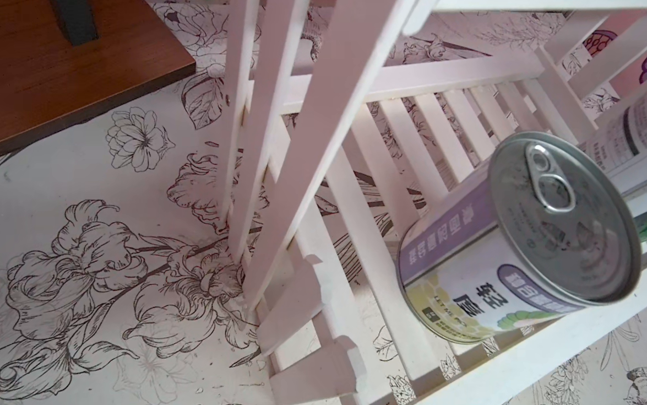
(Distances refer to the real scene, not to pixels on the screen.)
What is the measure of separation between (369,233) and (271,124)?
8.4 centimetres

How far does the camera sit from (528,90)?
320 millimetres

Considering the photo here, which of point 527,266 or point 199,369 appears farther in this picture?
point 199,369

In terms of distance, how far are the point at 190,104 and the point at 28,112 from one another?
127 mm

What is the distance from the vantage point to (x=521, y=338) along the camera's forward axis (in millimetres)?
208

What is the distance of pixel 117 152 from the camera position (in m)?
0.332

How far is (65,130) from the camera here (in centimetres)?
32.8

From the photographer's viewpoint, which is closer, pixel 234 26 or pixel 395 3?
pixel 395 3

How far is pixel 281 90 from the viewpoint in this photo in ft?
0.505

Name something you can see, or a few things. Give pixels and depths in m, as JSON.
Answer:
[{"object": "white-green can", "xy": [518, 236], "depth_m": 0.139}]

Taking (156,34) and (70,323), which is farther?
(156,34)

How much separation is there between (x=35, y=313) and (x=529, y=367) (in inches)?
12.74

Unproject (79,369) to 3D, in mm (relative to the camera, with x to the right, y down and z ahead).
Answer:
(-170, 109, 256)

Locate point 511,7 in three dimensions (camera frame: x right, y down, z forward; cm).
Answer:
(4.8, -4.6, 9.6)

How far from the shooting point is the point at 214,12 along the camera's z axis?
43.7 centimetres

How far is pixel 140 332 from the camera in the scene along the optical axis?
0.906ft

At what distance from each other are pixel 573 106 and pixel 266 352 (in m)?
0.313

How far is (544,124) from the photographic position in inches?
12.35
